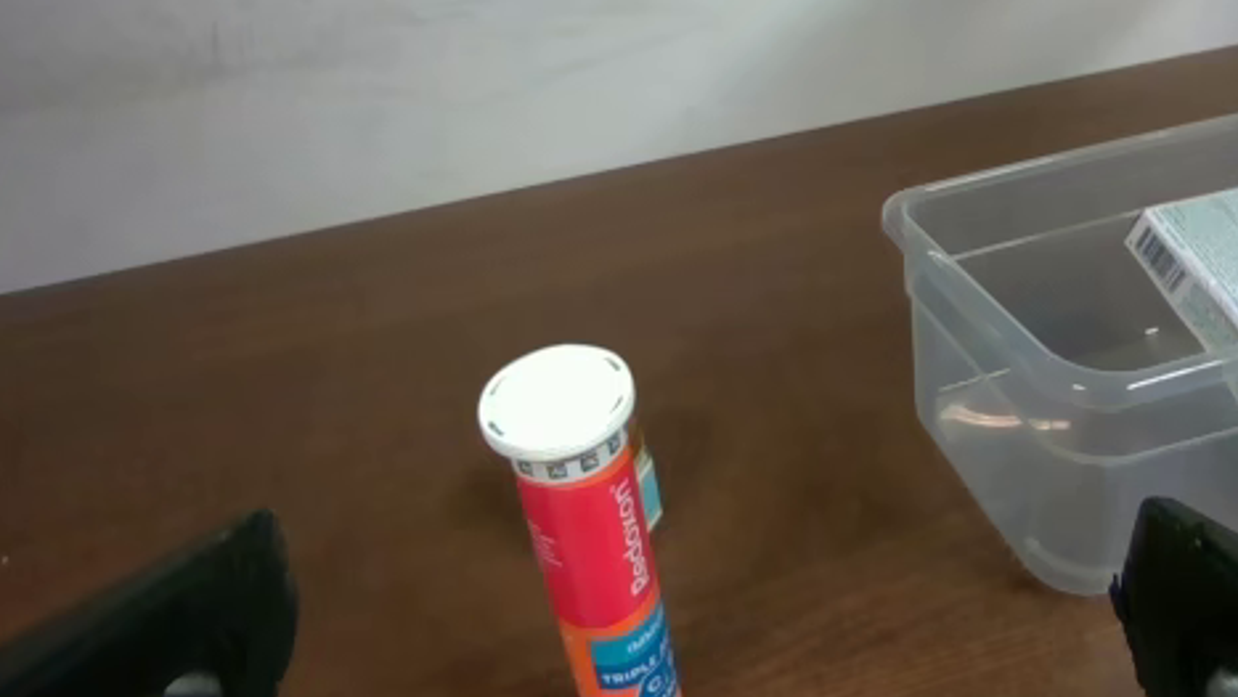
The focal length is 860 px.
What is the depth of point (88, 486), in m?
0.391
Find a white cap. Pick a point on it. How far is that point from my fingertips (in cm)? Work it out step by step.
Where the fingertips would meet: at (706, 550), depth ~ 9.5 cm
White cap: at (558, 401), depth ~ 18.3 cm
Ahead = object depth - fingertip depth = 18.3 - 9.5 = 8.8 cm
Right of the fingertips ~ -3.2 cm
Down from the fingertips ~ -0.1 cm
Total distance = sqrt(ahead**2 + right**2 + down**2) = sqrt(8.8**2 + (-3.2)**2 + (-0.1)**2) = 9.4 cm
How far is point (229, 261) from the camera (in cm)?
57.8
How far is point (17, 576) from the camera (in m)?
0.346
